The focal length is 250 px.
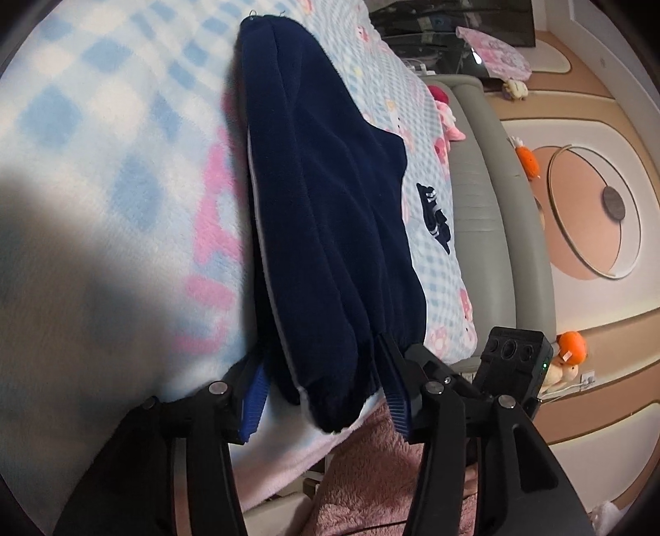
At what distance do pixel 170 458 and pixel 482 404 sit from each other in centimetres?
9.8

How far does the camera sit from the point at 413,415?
0.066 meters

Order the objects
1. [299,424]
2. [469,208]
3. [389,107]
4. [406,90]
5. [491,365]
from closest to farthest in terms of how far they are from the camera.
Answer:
[299,424] → [491,365] → [389,107] → [406,90] → [469,208]

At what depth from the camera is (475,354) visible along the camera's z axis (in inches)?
30.60

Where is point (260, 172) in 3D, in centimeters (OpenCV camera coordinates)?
(-2.3, -3.7, 8.6)

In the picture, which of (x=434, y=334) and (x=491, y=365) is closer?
(x=491, y=365)

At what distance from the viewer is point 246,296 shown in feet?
0.284

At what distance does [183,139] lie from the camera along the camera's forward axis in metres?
0.060

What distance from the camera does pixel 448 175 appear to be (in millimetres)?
799

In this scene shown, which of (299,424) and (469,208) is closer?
(299,424)

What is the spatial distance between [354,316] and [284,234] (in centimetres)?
5.3

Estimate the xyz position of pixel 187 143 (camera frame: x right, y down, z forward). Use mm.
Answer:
(-41, -39, 62)

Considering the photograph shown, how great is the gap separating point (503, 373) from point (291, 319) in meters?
0.224

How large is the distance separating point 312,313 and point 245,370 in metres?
0.032

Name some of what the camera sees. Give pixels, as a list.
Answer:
- bed [102, 172]
- navy garment [330, 231]

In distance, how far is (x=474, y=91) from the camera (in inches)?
39.38

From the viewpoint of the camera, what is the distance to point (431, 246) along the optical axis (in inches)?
18.52

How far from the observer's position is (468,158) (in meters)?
0.906
